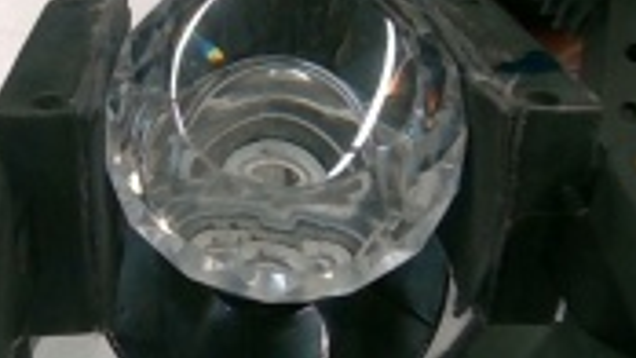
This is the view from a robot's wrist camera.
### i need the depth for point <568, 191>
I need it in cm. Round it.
About 8 cm.

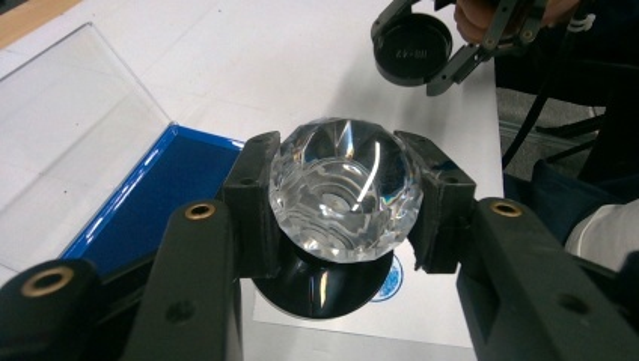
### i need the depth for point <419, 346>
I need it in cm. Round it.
About 19 cm.

